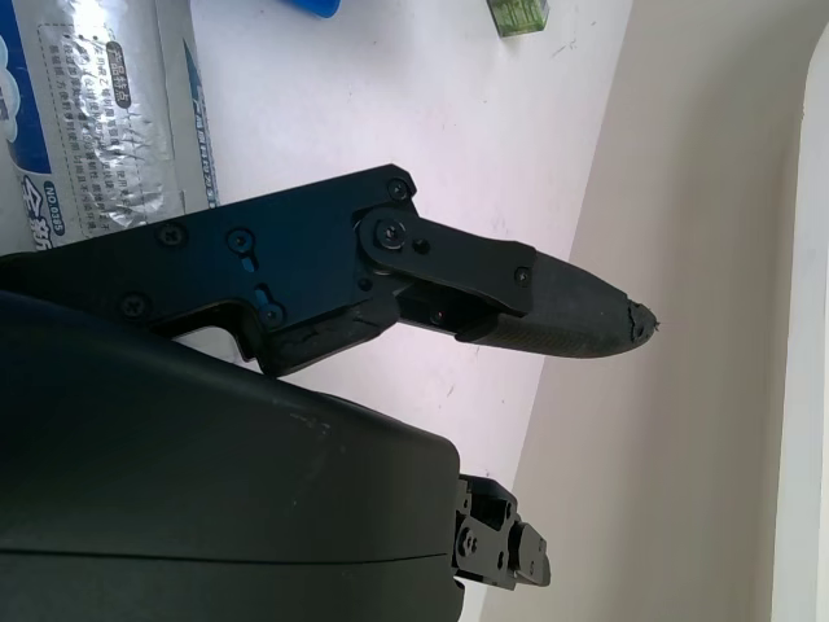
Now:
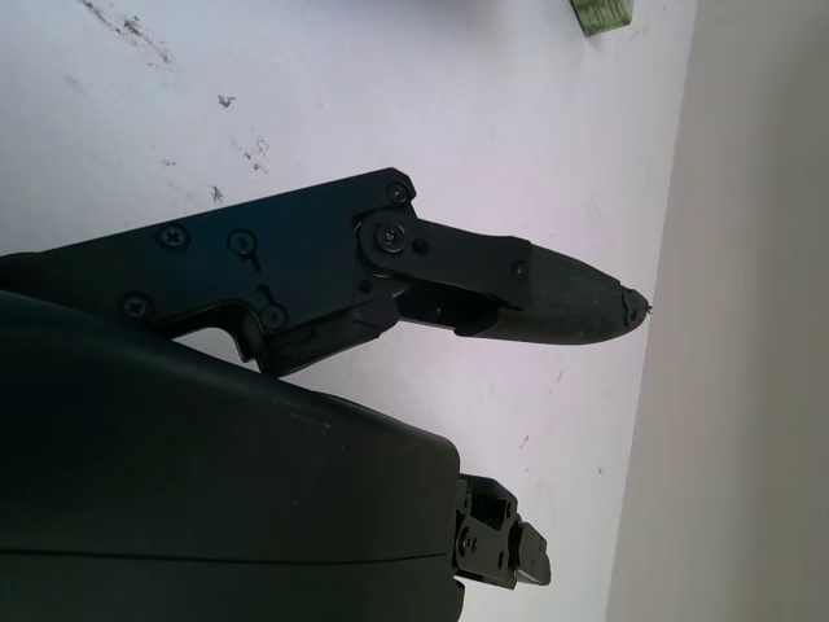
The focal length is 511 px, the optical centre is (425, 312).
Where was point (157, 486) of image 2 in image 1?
on the gripper
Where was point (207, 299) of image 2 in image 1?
on the gripper
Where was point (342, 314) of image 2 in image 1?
on the gripper
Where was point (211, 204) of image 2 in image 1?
hidden
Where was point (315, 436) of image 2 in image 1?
on the gripper
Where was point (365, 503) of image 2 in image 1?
on the gripper
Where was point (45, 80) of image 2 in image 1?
out of view
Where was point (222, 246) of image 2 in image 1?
on the gripper
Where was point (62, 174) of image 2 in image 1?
out of view
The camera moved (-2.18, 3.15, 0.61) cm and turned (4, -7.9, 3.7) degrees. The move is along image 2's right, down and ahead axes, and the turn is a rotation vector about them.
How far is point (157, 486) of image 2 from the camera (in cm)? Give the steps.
Match in image 1: it moves with the camera, so can't triangulate
Depth ≈ 5.4 cm
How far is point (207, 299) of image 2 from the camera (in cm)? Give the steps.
Match in image 1: it moves with the camera, so can't triangulate
Depth ≈ 6.8 cm
